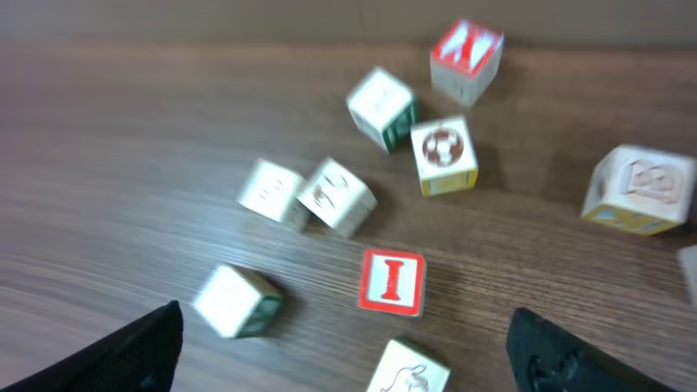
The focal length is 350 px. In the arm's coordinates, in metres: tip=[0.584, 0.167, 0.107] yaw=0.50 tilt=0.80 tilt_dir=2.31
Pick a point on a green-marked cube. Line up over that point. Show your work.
Green-marked cube: at (237, 301)
Going straight down, the gripper lands at: (393, 323)
Offset right in the image ≈ -0.083 m
Offset up in the image ≈ 0.010 m
Image right, in the arm's axes = (cos(yaw), sin(yaw)) = (cos(0.50), sin(0.50)) = (0.878, 0.479)
Image up, in the arm's axes = (-sin(yaw), cos(yaw)) = (-0.479, 0.878)
Move = offset right × image right + offset up × image up = -0.083 × (0.878, 0.479) + 0.010 × (-0.479, 0.878) = (-0.078, -0.031) m
Goal = tip + move = (0.584, 0.167) + (-0.078, -0.031) = (0.506, 0.136) m
Length of the move = √((-0.078)² + (-0.031)²) = 0.084 m
Lined up before the move (within 0.02 m)? 0.084 ≥ 0.02, so no
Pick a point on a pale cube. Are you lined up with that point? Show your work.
Pale cube: at (441, 142)
Going straight down, the gripper lands at: (393, 323)
Offset right in the image ≈ 0.033 m
Offset up in the image ≈ 0.095 m
Image right, in the arm's axes = (cos(yaw), sin(yaw)) = (cos(0.50), sin(0.50)) = (0.878, 0.479)
Image up, in the arm's axes = (-sin(yaw), cos(yaw)) = (-0.479, 0.878)
Move = offset right × image right + offset up × image up = 0.033 × (0.878, 0.479) + 0.095 × (-0.479, 0.878) = (-0.017, 0.099) m
Goal = tip + move = (0.584, 0.167) + (-0.017, 0.099) = (0.567, 0.266) m
Length of the move = √((-0.017)² + 0.099²) = 0.100 m
Lined up (within 0.02 m)? 0.100 ≥ 0.02, so no
